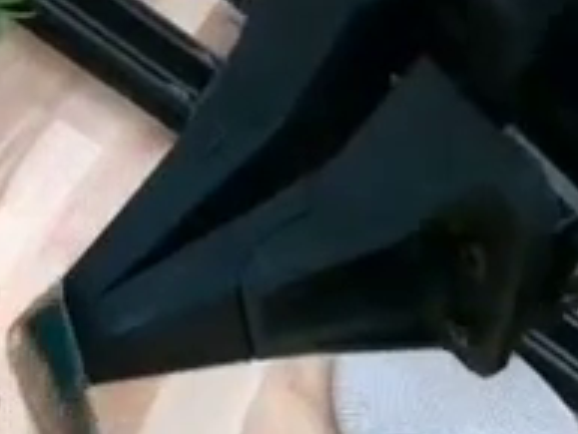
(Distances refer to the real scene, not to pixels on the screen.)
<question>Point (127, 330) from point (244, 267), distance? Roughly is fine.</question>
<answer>Roughly 2 cm in a straight line.</answer>
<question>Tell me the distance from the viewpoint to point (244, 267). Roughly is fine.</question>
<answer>I'd estimate 15 cm.</answer>
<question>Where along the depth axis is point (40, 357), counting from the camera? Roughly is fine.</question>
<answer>15 cm, roughly.</answer>
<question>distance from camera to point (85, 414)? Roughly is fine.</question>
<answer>15 cm, roughly.</answer>
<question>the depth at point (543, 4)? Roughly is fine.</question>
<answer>Point (543, 4) sits about 15 cm away.</answer>
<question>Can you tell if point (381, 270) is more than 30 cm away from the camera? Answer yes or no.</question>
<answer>no</answer>
